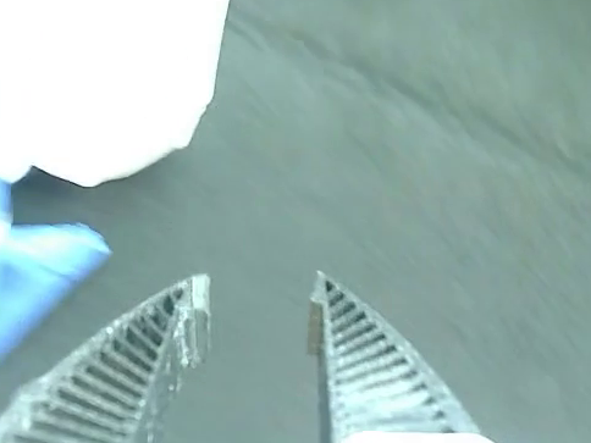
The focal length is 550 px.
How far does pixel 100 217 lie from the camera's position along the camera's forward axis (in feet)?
0.768

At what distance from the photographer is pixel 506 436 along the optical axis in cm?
22.2

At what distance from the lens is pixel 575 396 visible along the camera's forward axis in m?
0.223

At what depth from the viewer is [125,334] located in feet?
0.334

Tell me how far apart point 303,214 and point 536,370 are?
0.355 ft

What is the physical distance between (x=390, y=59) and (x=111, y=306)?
0.520 ft

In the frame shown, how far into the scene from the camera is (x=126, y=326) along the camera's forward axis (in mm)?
104

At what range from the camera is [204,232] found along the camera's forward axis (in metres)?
0.233

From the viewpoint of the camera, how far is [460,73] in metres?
0.239

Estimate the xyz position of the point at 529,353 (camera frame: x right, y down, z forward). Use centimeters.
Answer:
(9.0, 5.1, 22.6)

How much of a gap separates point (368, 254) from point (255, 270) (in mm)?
47

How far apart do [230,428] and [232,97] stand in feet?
0.452

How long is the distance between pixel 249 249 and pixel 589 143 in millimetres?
145

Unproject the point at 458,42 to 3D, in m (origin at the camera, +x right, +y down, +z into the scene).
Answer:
(0.069, -0.076, 0.241)

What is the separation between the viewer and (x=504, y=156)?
23.6 centimetres

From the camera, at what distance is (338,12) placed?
0.242 metres

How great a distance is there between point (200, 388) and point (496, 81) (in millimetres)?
176

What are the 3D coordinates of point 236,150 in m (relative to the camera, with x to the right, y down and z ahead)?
(-0.025, -0.030, 0.237)
